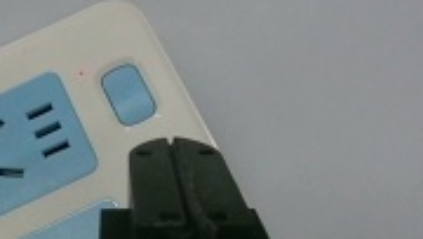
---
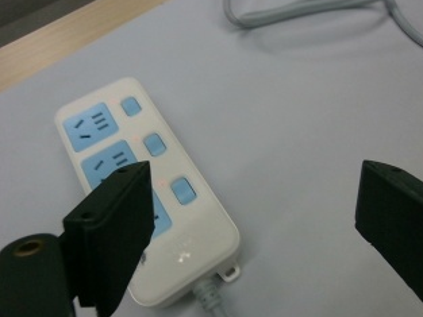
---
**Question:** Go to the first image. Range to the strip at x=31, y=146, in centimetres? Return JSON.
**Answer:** {"value_cm": 13.8}

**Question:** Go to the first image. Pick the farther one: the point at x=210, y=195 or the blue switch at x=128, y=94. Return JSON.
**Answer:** {"value": "blue switch at x=128, y=94"}

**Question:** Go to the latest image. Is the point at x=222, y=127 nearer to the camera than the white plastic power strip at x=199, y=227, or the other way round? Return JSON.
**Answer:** {"value": "white plastic power strip at x=199, y=227"}

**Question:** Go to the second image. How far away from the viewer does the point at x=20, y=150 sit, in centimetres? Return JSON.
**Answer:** {"value_cm": 25.8}

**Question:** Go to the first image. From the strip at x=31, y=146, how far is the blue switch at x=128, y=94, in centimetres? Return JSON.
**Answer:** {"value_cm": 3.1}

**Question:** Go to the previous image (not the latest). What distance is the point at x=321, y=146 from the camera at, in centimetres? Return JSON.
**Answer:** {"value_cm": 17.6}

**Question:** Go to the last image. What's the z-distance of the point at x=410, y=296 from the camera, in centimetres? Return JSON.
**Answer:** {"value_cm": 17.4}

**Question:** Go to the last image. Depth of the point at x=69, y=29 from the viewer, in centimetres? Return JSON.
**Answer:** {"value_cm": 37.0}

